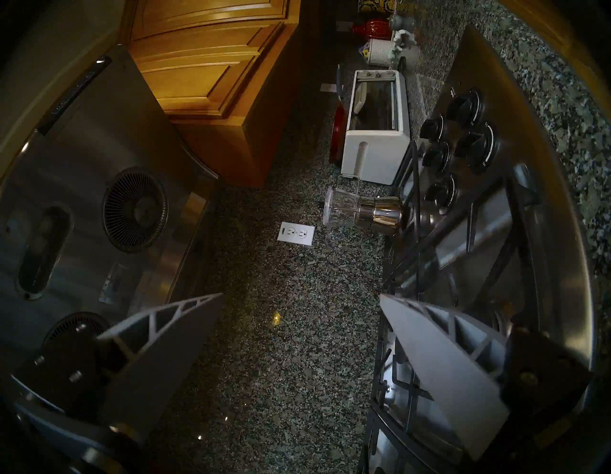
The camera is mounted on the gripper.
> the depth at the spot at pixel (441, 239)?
33.1 cm
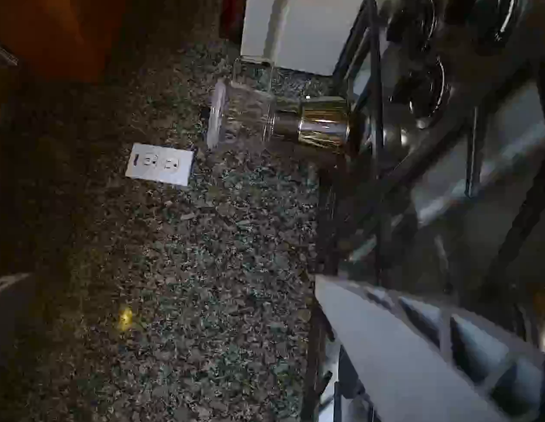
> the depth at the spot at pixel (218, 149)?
59.0 cm
